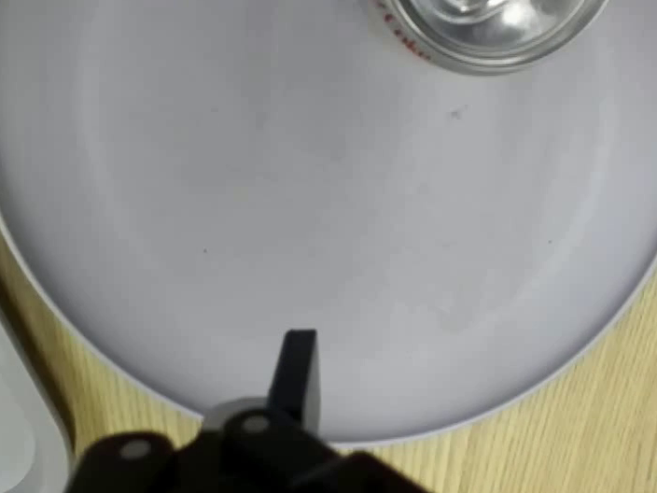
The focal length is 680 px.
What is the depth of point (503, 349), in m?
0.295
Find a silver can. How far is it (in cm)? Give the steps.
Pixel: (485, 7)
Edge pixels: (381, 11), (599, 11)
Span in the image = 599 − 381 = 218 px
Actual span ≈ 4.8 cm
Depth = focal length × actual span / span in the image = 680 × 4.8 / 218 = 15.0 cm
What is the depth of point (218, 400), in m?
0.295
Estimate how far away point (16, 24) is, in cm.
23.7
